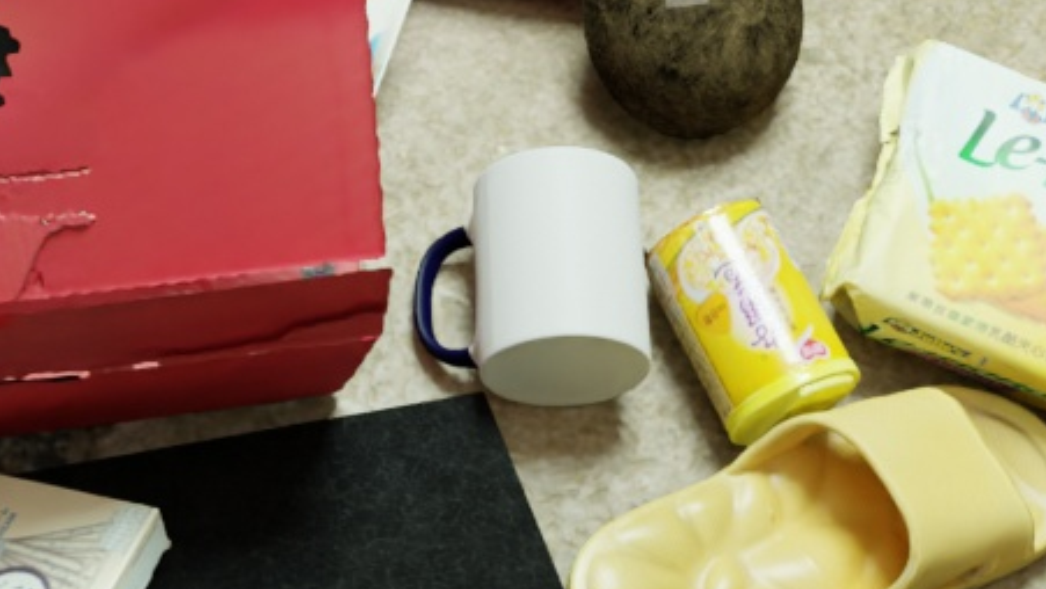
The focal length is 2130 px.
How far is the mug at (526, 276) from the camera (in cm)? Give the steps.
Edge pixels: (539, 147), (539, 407)
Actual span ≈ 12.2 cm
Apparent span = 407 − 147 = 260 px
Depth = focal length × actual span ÷ apparent span = 2130 × 12.2 ÷ 260 = 99.9 cm
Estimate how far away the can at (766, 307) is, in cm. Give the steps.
Edge pixels: (700, 213), (804, 413)
Actual span ≈ 10.6 cm
Apparent span = √((804 − 700)² + (413 − 213)²) = 225 px
Depth = focal length × actual span ÷ apparent span = 2130 × 10.6 ÷ 225 = 100.3 cm
